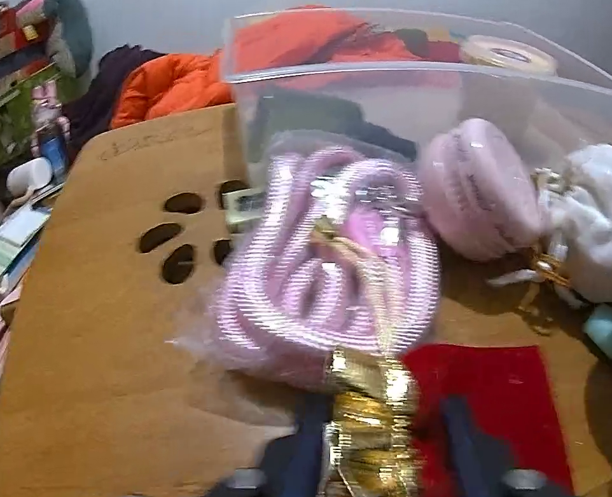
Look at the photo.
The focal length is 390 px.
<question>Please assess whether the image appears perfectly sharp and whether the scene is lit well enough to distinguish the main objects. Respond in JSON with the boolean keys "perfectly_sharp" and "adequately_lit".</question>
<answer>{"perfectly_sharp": false, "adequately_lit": true}</answer>
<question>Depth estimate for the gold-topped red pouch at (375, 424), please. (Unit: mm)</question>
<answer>~92 mm</answer>
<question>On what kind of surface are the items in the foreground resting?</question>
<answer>A brown, wood-like tabletop with cut-out holes</answer>
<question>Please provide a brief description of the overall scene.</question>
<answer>A brown tabletop with cut-out holes holds a coiled pink cord in clear plastic, a rounded pink object, a white pouch with a gold tie, and a piece of red fabric. Shiny gold material is visible between the dark gripper jaws at the bottom of the view. Behind these items are a clear plastic container and bright orange fabric, with assorted belongings to the left.</answer>
